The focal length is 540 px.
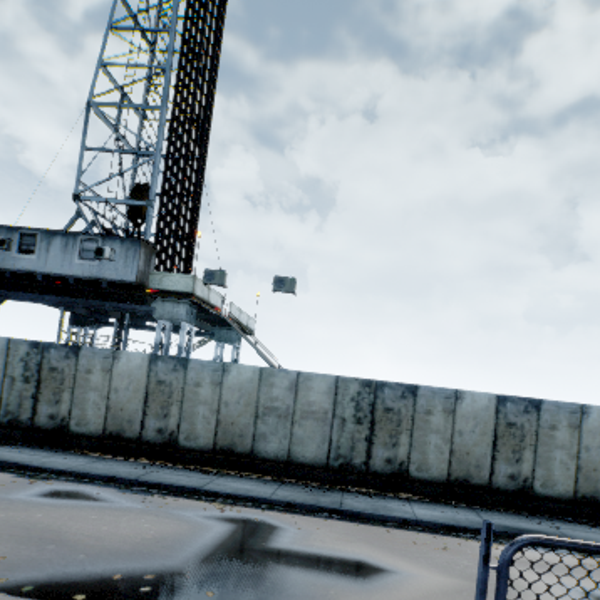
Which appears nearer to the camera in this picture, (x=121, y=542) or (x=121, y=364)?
(x=121, y=542)

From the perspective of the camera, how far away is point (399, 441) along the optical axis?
52.6 feet

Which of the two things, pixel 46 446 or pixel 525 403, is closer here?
pixel 525 403

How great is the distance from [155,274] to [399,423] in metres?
12.4

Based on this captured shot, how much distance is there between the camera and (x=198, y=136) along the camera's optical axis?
108ft

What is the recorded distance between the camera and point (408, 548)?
10745mm

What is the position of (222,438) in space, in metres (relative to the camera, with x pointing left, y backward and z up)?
(2.48, -16.63, -4.45)

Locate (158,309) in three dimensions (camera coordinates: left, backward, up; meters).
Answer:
(5.98, -22.80, -0.51)

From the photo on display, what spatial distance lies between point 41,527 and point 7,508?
146 cm

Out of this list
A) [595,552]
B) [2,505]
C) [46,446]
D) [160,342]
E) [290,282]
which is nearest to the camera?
[595,552]

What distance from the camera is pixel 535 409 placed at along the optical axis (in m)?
15.8

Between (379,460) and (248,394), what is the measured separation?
4562mm

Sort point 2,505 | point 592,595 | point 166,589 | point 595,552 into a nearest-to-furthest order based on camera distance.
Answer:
point 595,552 < point 166,589 < point 592,595 < point 2,505

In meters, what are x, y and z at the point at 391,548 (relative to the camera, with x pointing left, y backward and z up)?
(-1.90, -10.60, -5.20)

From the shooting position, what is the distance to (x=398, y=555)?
33.4 feet

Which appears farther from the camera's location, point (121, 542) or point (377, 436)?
point (377, 436)

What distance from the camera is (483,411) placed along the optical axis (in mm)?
15931

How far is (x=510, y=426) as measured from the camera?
15.8 metres

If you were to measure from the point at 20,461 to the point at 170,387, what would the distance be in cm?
469

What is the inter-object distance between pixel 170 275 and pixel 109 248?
260 cm

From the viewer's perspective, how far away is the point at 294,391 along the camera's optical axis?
54.7 feet

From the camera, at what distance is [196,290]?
23130 millimetres

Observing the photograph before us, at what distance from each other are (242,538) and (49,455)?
339 inches
